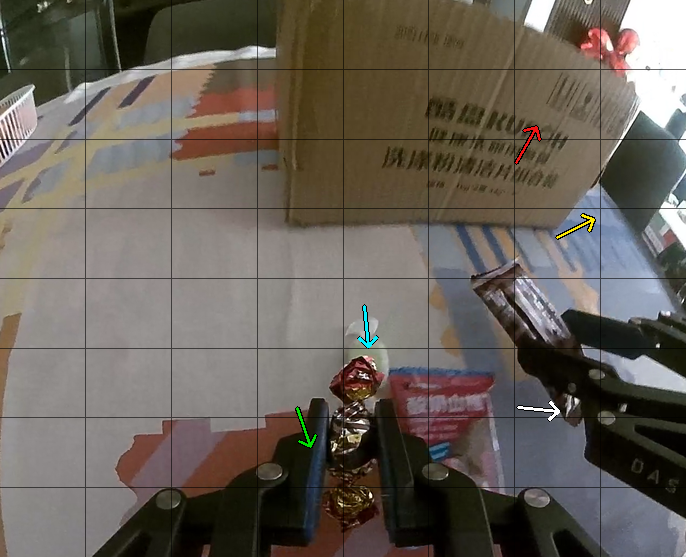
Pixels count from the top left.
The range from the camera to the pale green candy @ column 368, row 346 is 15.8 centimeters.
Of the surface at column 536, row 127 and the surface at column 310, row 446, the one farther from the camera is the surface at column 536, row 127.
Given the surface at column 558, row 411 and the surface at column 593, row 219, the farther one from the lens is the surface at column 593, row 219.
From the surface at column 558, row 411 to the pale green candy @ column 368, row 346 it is 11.9 centimeters.
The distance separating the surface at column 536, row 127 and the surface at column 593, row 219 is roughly 20.4 centimeters.
